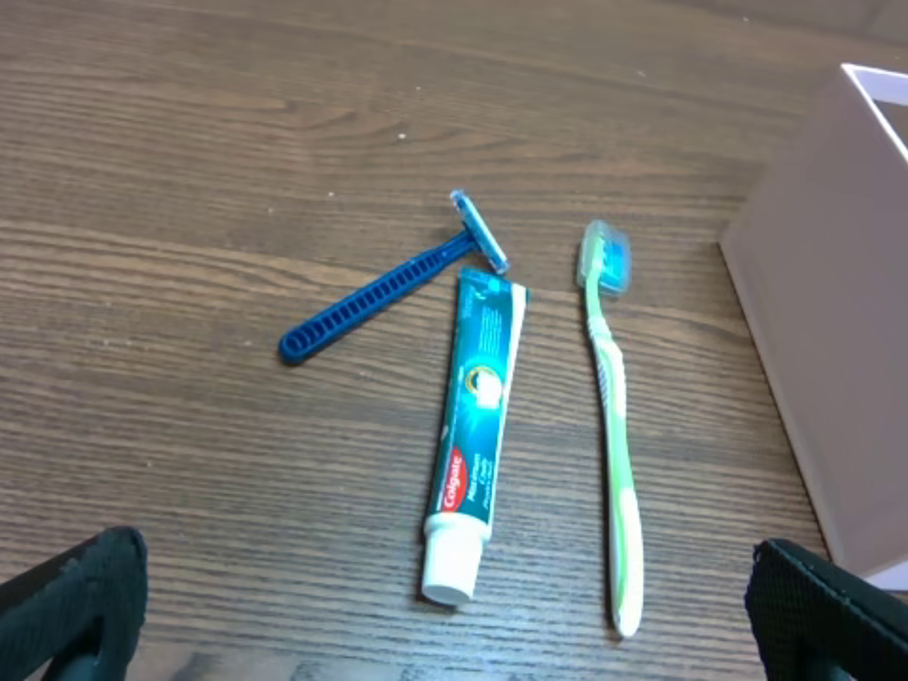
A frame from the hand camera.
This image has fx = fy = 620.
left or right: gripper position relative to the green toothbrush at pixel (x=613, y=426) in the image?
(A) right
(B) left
(B)
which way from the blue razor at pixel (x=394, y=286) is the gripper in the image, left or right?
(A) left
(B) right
(B)
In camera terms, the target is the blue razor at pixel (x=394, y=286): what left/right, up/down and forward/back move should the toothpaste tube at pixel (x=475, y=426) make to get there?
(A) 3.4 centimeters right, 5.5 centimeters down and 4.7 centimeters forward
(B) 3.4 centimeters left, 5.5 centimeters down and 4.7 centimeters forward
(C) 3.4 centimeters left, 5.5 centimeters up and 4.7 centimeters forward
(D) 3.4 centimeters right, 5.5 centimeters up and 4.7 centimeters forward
(C)
